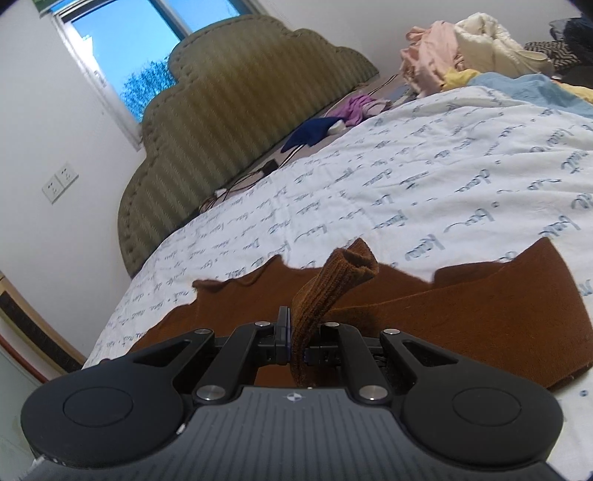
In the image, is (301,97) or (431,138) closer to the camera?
(431,138)

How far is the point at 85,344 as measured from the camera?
3.020 ft

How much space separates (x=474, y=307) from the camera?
0.16 meters

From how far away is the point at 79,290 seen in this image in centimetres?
91.0

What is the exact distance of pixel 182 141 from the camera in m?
1.08

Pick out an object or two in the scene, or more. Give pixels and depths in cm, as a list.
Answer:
- olive padded headboard (230, 122): 119.7 cm

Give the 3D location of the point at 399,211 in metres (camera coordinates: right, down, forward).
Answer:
(0.127, -0.044, 0.311)

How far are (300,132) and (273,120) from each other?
37.7cm

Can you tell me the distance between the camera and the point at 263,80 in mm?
1261

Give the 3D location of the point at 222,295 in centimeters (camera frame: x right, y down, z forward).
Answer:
(-9.8, 6.6, 36.8)

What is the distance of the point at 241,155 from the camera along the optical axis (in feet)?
4.12

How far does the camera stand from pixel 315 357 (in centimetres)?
9.8

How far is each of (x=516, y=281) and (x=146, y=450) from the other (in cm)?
22.6

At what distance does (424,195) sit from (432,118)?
0.27 metres

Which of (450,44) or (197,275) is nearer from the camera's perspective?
(197,275)

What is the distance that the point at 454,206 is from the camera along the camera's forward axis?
257mm

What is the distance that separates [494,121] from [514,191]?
0.571 feet
